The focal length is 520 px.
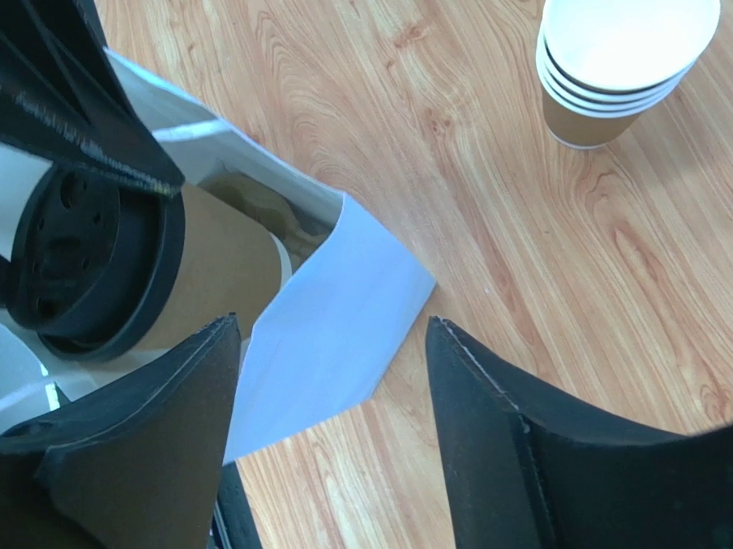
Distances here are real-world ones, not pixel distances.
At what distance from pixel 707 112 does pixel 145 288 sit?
42.6cm

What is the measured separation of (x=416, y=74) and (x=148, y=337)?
1.188 feet

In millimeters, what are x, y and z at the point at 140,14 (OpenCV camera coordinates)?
(-241, -278, 537)

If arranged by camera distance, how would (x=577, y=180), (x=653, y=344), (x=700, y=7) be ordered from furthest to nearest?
(x=577, y=180), (x=653, y=344), (x=700, y=7)

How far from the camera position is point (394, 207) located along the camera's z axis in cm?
44.8

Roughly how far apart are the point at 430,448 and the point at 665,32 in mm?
316

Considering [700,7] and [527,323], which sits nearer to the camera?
[700,7]

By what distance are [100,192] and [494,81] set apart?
0.359 m

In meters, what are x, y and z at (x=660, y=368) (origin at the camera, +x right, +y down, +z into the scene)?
(0.211, 0.067, 0.389)

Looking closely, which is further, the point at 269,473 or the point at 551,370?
the point at 269,473

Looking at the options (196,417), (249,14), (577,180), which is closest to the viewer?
(196,417)

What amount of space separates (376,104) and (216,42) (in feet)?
0.606

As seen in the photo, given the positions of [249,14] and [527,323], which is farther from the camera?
[249,14]

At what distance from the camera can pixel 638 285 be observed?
0.400 metres

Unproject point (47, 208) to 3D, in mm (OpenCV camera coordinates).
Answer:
(-125, -26, 196)

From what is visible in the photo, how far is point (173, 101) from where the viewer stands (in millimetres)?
199

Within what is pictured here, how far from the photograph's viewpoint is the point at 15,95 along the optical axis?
11.8 centimetres

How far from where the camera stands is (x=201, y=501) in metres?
0.109

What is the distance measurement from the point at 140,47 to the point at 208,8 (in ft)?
0.276

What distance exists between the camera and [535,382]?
0.317 feet

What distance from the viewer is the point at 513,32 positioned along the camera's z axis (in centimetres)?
44.7

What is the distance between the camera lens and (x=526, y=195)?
1.398 feet

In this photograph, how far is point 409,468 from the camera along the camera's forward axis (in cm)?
41.5
